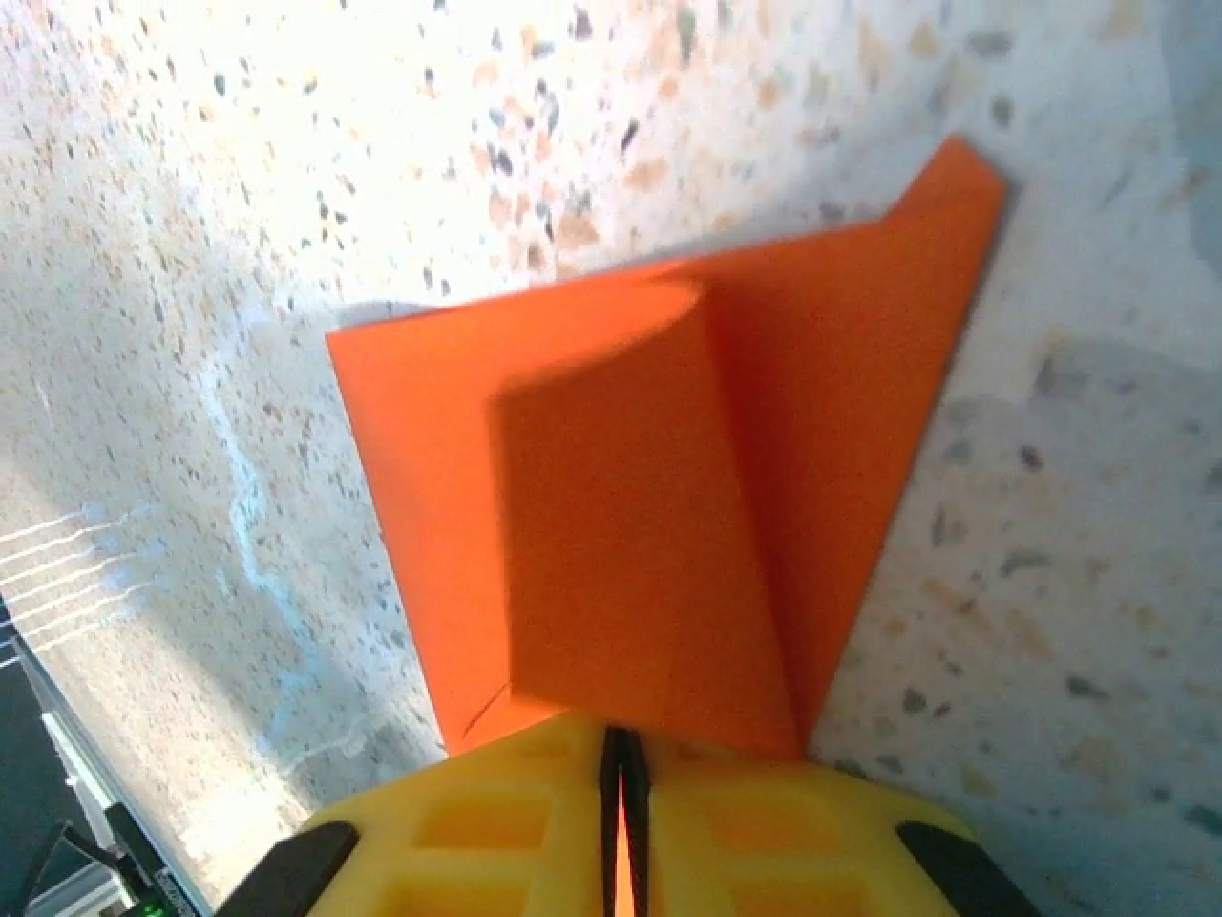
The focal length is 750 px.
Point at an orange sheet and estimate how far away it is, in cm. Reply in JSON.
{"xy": [638, 472], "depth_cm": 6.1}
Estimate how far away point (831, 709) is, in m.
0.07
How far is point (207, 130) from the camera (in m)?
0.11
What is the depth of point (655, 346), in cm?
6.1
